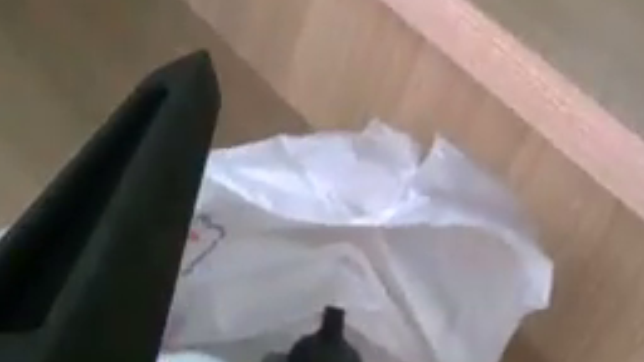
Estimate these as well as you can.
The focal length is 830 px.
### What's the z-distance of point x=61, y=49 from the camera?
roughly 62.1 centimeters

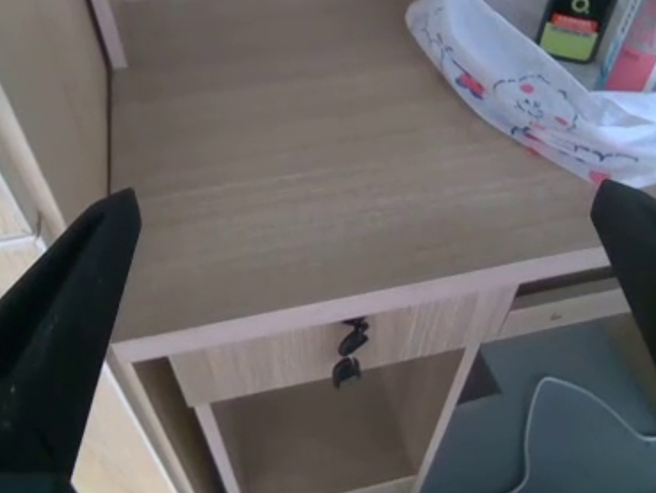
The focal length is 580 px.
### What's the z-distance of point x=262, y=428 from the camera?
roughly 93.1 centimeters

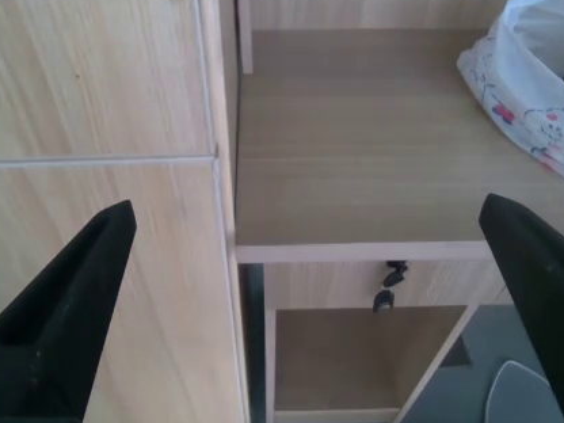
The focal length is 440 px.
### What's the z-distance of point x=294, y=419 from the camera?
roughly 91.9 centimeters

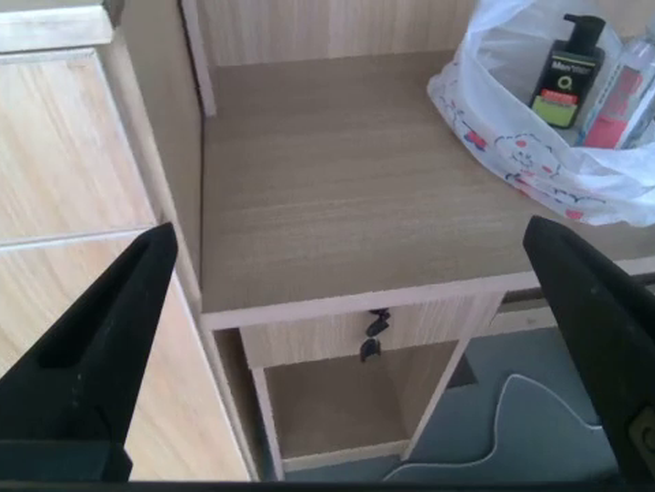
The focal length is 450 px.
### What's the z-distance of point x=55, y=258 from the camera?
roughly 32.0 centimeters

